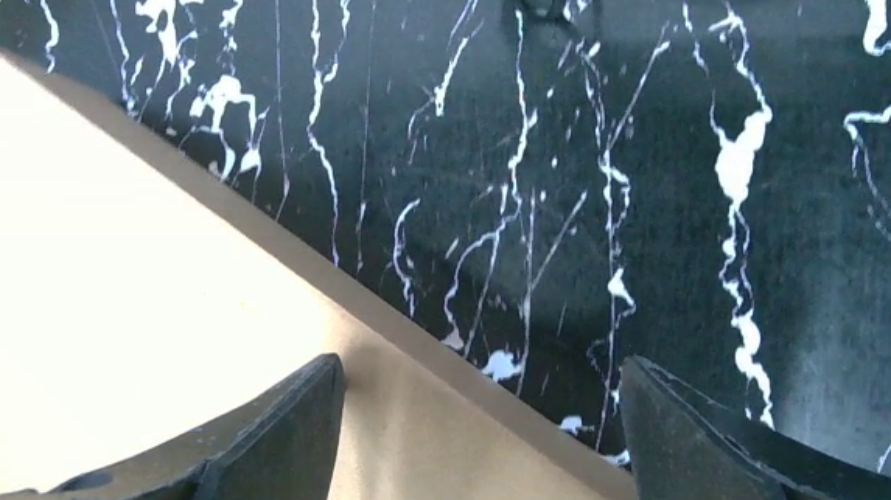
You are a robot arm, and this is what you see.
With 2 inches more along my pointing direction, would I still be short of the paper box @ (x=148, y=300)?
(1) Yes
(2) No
(2)
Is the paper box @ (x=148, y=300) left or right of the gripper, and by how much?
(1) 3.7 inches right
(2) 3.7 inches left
(2)
